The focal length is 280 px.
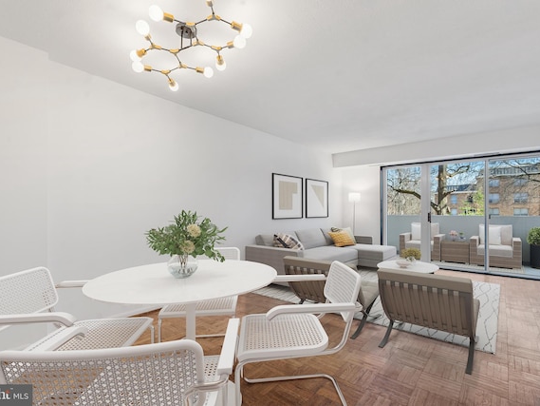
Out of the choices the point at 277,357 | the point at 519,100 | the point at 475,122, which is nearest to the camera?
the point at 277,357

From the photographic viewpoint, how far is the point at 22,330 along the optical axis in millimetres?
2226

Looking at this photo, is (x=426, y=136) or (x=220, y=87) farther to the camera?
(x=426, y=136)

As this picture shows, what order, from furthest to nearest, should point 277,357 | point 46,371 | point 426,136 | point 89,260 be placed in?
point 426,136, point 89,260, point 277,357, point 46,371

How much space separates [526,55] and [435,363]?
261cm

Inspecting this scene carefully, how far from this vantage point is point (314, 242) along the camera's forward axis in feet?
17.1

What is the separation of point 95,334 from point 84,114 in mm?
2132

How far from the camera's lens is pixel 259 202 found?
15.1 feet

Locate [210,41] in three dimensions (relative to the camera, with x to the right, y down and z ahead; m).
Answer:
(-0.47, -1.26, 2.15)

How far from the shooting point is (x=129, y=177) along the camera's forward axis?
9.82 feet

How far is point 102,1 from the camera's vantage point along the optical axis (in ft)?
5.67

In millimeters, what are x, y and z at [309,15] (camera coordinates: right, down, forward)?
(269, -1264, 1859)

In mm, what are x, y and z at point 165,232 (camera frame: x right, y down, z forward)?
(-599, 169, 1578)

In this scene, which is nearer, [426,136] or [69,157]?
[69,157]

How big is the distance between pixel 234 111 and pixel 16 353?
3.47m

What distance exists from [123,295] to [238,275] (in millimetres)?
616

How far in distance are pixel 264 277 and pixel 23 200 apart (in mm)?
2094

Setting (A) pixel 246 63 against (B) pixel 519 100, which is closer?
(A) pixel 246 63

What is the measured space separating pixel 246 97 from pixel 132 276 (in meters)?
2.38

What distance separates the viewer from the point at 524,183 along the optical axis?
4.67 m

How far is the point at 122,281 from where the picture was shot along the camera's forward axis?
5.00 ft

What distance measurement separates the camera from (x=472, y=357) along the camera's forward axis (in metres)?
1.99

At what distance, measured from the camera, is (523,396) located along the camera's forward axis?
1666mm
